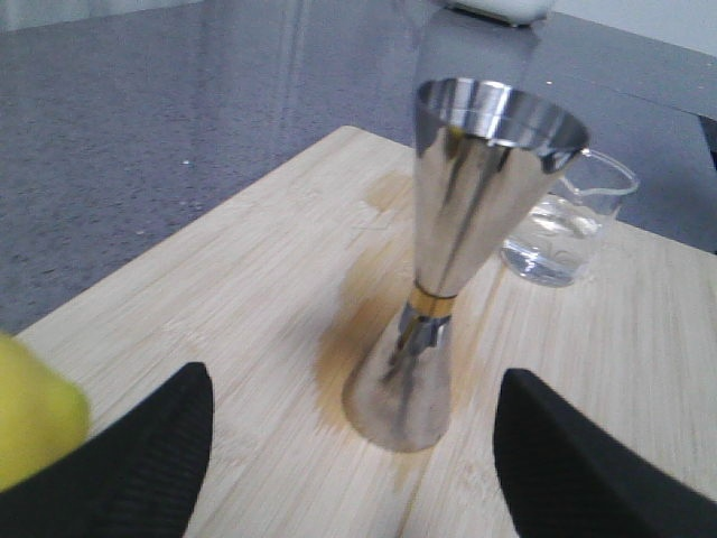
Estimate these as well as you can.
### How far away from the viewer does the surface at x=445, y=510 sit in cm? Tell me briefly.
Somewhere near 17.5 centimeters.

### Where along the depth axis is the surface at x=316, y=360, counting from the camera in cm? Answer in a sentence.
It's 21.6 centimeters away.

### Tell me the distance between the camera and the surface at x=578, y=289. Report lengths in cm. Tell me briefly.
29.5 centimeters from the camera.

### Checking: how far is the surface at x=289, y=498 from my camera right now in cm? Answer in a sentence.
The camera is 16.7 centimeters from the surface at x=289, y=498.

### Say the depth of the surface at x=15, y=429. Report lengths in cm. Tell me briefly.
11.3 centimeters.

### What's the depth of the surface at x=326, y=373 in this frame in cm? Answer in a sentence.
It's about 21.1 centimeters away.

